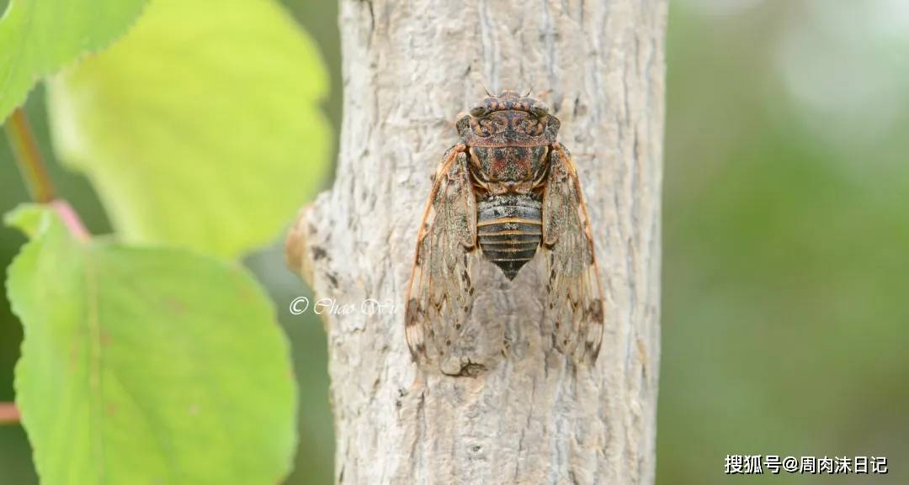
How far does pixel x=30, y=6 sit from the cicada at x=506, y=227, in cm? Reply in plain English.
Roughly 6.3 cm in a straight line.

The cicada at x=506, y=227 — depth, in cm? Reply in plain English.
About 16.5 cm.

how far between pixel x=630, y=33 and pixel x=633, y=253
Measure in cm. Reply in plain English.
About 2.8 cm, straight-line.

depth of pixel x=633, y=253
Measure in cm. Reply in plain English.
Roughly 16.2 cm from the viewpoint.

From this vantage point, how far off is pixel x=30, y=6, in cm? Reply in plain English.
It's 14.9 cm away.

